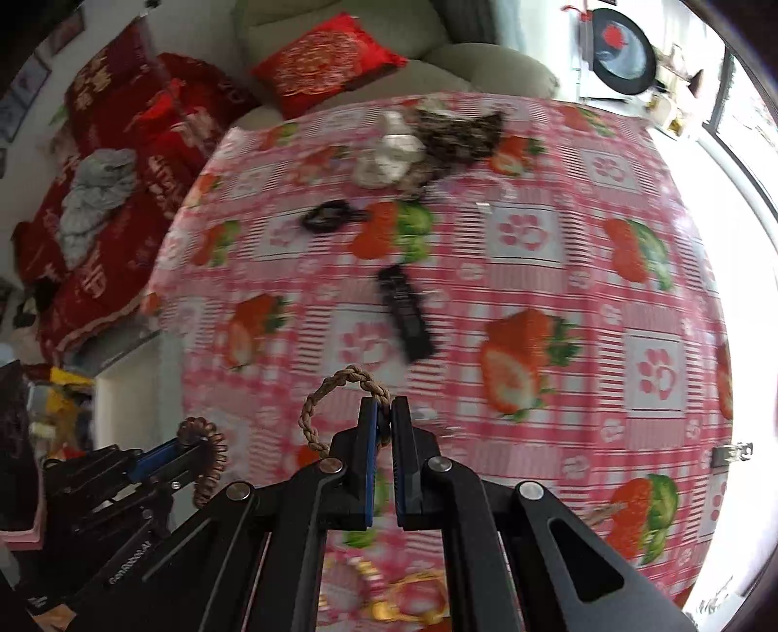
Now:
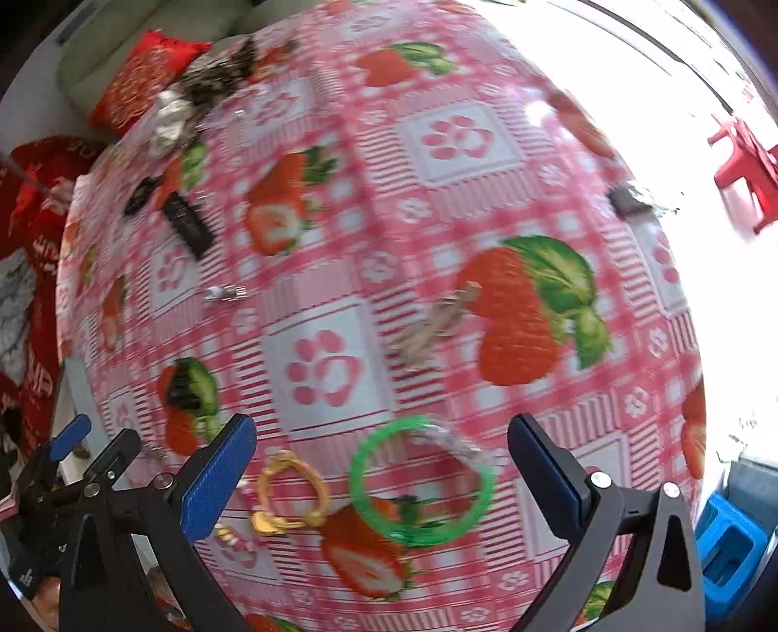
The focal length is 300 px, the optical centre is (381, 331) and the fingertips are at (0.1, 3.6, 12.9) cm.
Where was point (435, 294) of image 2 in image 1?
[598, 500]
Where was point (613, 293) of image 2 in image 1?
[680, 524]
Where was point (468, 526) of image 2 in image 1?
out of view
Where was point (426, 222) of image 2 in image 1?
[616, 444]
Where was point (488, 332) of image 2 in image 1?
[612, 533]
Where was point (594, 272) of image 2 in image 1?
[678, 509]
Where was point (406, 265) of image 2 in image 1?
[593, 474]
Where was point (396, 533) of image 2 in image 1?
out of view
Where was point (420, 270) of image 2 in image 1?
[598, 480]
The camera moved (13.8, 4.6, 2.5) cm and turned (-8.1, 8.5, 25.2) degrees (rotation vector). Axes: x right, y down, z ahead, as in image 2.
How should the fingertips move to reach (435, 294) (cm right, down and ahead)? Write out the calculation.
Match in image 1: (598, 500)
Lens distortion: too large to triangulate
Depth ≈ 16.0 cm
Right of the camera = (x - centre x) · depth / focal length = (435 - 381) · 16.0 / 300 = 2.9 cm
Down from the camera = (y - centre y) · depth / focal length = (294 - 331) · 16.0 / 300 = -2.0 cm
Offset = (right, down, depth) - fingertips = (2.9, -2.0, 16.0) - (0.1, 3.6, 12.9) = (2.8, -5.6, 3.1) cm
Between the fingers? no
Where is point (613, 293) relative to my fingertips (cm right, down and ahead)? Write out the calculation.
Match in image 1: (680, 524)
Lens distortion: too large to triangulate
Depth ≈ 13.6 cm
Right of the camera ≈ 13.7 cm
Down from the camera ≈ -2.2 cm
Offset = (right, down, depth) - fingertips = (13.7, -2.2, 13.6) - (0.1, 3.6, 12.9) = (13.6, -5.8, 0.7) cm
Between the fingers? no
